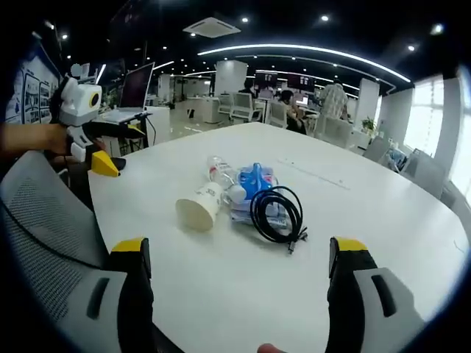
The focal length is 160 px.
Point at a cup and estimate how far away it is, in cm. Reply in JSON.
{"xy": [196, 209], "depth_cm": 24.6}
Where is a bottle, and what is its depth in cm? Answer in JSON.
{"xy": [223, 174], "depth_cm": 34.9}
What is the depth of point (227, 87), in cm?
516.0
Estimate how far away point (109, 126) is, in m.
0.218
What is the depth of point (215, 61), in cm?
491.6
